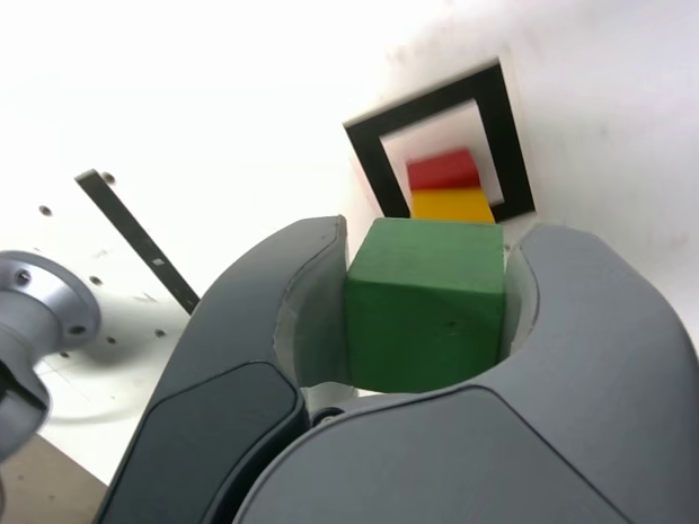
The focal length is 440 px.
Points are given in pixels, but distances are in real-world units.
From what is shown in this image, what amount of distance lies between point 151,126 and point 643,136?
30.8 cm

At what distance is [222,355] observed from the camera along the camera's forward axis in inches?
3.00

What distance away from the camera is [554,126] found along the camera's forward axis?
26.8 cm

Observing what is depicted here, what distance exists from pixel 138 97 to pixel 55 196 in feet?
0.35

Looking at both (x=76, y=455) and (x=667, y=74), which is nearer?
(x=667, y=74)

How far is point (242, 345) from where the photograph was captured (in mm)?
78

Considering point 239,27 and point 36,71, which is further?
point 36,71

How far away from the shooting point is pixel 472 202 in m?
0.24

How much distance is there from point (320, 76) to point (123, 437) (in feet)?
1.48

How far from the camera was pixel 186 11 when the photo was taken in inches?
9.60

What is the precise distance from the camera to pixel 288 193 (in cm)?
30.4

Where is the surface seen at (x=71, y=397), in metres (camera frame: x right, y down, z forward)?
(-0.289, 0.141, 0.451)

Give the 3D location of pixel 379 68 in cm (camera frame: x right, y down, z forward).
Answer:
(1.7, -11.3, 25.5)

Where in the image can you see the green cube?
(426, 303)

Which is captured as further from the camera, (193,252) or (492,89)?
(193,252)

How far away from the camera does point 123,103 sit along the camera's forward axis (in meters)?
0.28

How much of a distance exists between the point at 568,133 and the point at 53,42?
315mm

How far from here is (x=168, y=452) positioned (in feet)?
0.21
